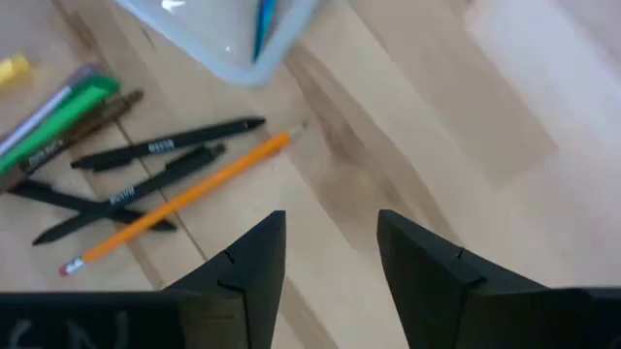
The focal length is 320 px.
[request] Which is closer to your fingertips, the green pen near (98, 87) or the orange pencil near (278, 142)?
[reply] the orange pencil
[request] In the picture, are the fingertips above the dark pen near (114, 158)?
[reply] no
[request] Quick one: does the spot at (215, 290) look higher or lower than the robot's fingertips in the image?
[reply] lower
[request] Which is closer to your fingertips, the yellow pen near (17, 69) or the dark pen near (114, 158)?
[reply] the dark pen
